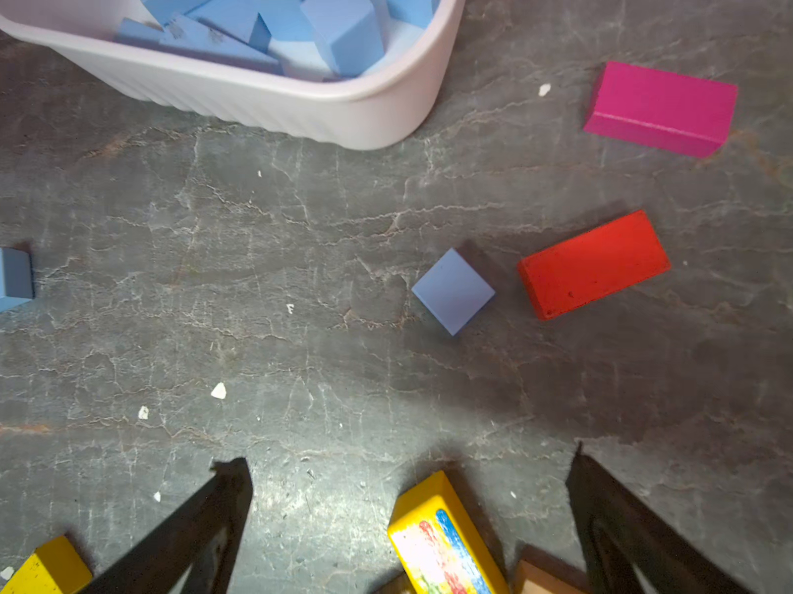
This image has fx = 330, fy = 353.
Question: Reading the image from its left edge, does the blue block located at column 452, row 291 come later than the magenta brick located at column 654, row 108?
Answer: no

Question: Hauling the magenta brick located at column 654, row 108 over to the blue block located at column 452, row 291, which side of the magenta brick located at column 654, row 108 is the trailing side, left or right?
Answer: right

